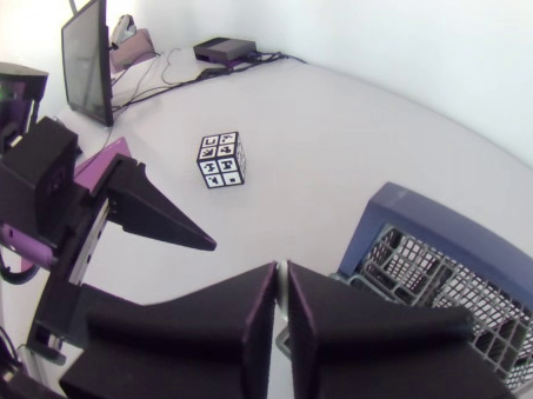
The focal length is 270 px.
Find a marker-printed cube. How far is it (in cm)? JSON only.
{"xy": [220, 159], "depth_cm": 37.6}
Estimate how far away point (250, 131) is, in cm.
51.2
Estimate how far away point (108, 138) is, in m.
0.586
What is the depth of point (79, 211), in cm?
13.3
